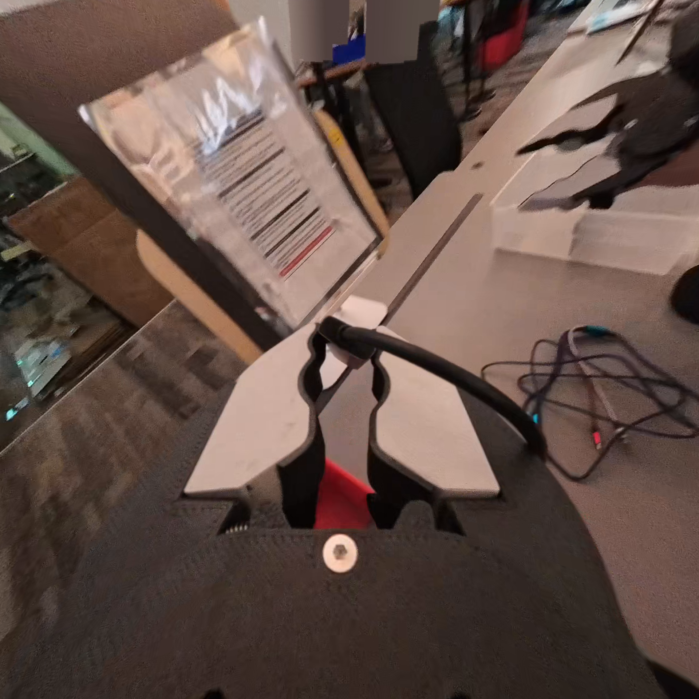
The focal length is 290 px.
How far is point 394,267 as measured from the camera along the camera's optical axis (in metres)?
0.683

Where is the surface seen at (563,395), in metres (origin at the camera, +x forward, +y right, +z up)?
(0.399, 0.291, -0.063)

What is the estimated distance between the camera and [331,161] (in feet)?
1.432

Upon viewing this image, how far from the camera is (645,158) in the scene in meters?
0.279

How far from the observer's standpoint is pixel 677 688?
0.227 metres

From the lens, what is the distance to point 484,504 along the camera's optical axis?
0.061m

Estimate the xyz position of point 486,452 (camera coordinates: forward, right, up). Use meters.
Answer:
(0.071, 0.033, -0.025)

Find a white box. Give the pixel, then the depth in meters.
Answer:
(590, 234), 0.478 meters

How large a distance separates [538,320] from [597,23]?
5.736 feet

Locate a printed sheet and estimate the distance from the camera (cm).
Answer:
(242, 181), 36.0 cm

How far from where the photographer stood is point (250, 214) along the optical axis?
1.218ft

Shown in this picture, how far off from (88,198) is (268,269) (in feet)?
7.796

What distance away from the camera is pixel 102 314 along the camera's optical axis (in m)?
2.450

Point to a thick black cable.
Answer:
(435, 367)

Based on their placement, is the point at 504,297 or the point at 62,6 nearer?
the point at 62,6

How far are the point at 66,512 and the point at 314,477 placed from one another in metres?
2.138

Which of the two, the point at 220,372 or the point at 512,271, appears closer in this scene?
the point at 512,271

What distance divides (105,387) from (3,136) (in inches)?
201.66

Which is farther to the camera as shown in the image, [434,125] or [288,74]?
[434,125]

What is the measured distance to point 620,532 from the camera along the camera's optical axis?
30.0 centimetres
